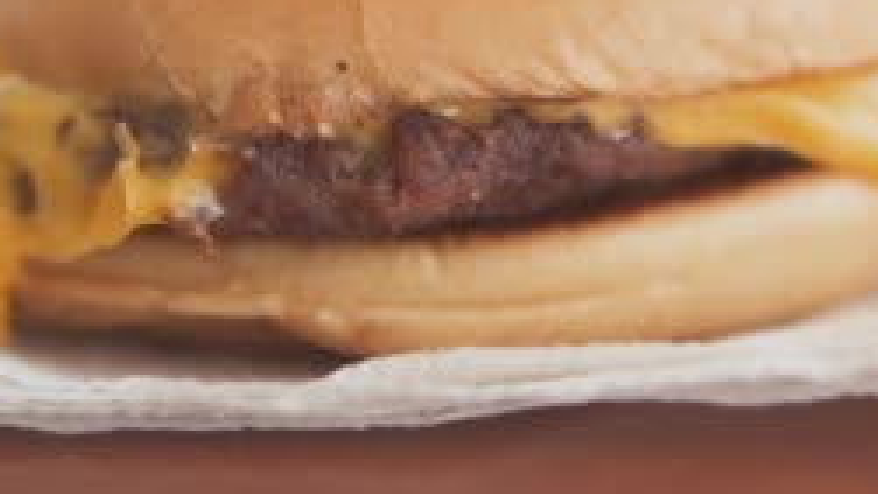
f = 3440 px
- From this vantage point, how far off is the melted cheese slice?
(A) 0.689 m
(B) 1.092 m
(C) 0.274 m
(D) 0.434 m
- (C)
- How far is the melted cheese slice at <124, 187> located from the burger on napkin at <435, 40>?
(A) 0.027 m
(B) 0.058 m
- (A)
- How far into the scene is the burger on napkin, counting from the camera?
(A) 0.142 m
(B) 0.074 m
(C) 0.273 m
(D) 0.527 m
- (C)
